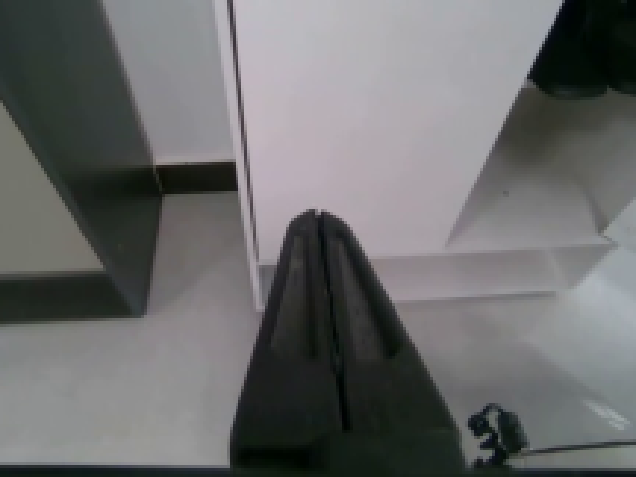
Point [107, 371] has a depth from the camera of 47.4 cm.
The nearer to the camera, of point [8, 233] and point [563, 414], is point [8, 233].
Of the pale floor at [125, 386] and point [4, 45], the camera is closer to point [4, 45].
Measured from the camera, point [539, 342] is 53.4 cm away.
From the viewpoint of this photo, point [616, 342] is 53.9 cm away.
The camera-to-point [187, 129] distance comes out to 55.6 cm.
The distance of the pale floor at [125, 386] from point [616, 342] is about 57.8 cm.
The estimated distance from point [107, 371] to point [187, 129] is 31.5 cm.
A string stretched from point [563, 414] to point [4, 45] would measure 60.7 cm.
